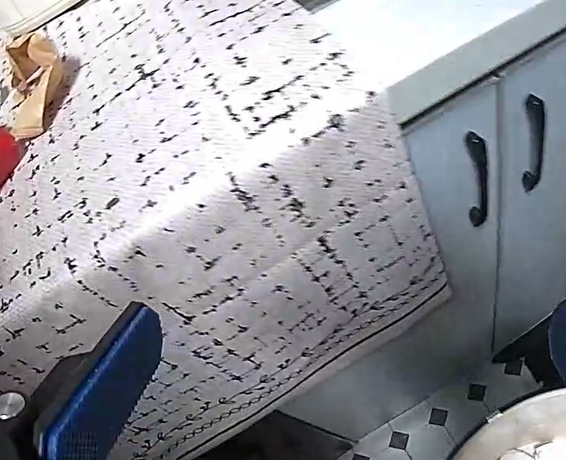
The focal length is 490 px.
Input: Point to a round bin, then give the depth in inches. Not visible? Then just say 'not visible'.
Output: (462,453), 13.5 inches
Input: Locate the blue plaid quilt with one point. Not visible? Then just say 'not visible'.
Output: not visible
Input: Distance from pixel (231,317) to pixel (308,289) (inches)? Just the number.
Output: 2.3
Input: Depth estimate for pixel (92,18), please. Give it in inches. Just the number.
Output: 17.1
